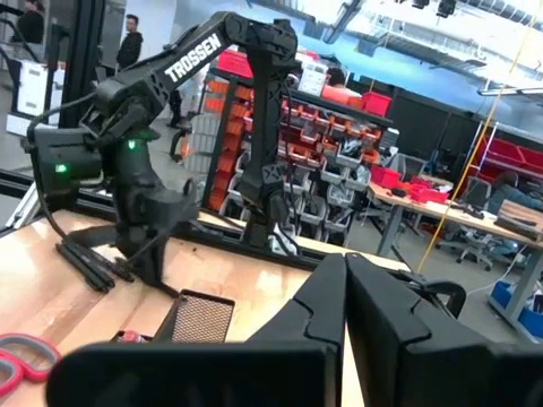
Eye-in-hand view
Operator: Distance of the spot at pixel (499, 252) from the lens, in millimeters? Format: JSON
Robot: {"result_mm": 3729}
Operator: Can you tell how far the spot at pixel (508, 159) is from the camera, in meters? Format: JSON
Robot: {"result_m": 4.115}
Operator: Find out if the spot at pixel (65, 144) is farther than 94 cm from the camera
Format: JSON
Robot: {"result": false}
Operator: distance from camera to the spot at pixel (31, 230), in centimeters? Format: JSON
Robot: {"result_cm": 60.8}
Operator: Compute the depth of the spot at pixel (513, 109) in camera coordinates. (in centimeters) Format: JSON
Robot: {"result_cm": 471.4}
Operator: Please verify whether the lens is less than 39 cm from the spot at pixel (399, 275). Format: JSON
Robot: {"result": false}
